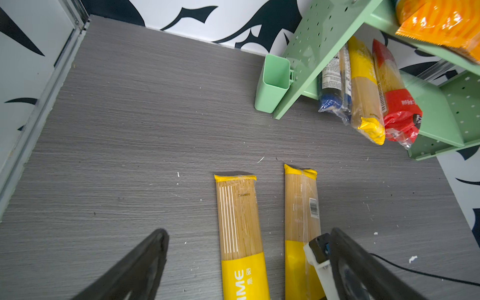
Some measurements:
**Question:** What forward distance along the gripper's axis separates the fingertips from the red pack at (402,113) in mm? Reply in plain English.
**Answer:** Counting only the direction the gripper points, the red pack at (402,113) is ahead of the jaw tips by 267 mm.

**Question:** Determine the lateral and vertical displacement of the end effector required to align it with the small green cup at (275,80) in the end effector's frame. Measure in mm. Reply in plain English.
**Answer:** The sideways and vertical offset from the gripper's axis to the small green cup at (275,80) is 87 mm to the right and 26 mm up.

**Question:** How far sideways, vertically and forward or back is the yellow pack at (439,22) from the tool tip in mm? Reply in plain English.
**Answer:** Using the gripper's own axes, the move from the fingertips to the yellow pack at (439,22) is 243 mm to the right, 121 mm up and 184 mm forward.

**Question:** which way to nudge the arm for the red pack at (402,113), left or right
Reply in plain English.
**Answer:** With the gripper as reference, the red pack at (402,113) sits to the right.

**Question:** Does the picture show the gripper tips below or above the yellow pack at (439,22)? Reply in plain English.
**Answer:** In the picture, the gripper tips are below the yellow pack at (439,22).

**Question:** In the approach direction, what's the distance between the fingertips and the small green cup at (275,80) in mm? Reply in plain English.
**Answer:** Measured along the approach axis, the fingertips are short of the small green cup at (275,80) by 418 mm.

